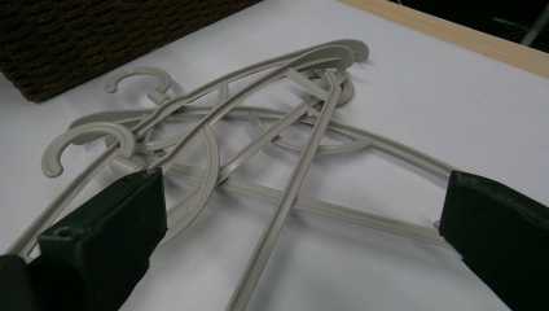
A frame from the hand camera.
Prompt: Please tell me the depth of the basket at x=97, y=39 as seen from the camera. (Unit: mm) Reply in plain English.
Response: 317 millimeters or so.

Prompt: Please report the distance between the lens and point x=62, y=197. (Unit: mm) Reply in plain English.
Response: Around 211 millimeters.

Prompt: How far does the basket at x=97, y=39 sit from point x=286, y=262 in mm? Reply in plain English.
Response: About 317 millimeters, straight-line.

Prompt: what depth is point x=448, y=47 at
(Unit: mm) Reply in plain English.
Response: About 354 millimeters from the camera.

